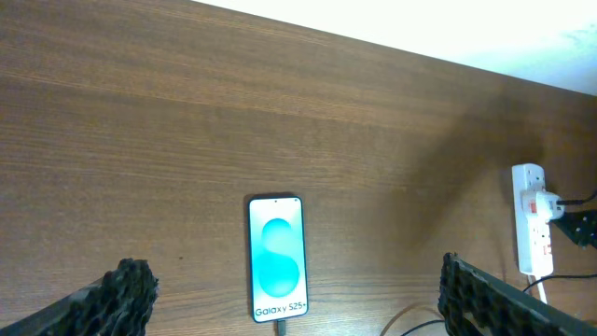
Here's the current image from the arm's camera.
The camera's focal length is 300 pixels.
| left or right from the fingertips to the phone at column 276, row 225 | left |
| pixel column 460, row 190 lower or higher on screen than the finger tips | higher |
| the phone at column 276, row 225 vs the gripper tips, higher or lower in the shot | higher |
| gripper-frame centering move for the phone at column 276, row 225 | 3.0 centimetres to the left; 17.6 centimetres down |
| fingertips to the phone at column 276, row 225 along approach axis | 26.3 centimetres |
